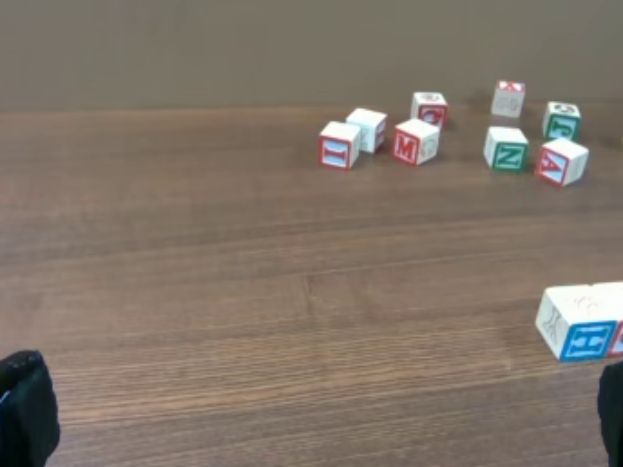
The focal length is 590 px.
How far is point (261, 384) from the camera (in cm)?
31.3
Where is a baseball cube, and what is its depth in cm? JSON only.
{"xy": [415, 134], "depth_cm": 52.5}
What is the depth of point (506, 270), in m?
0.41
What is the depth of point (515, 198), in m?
0.50
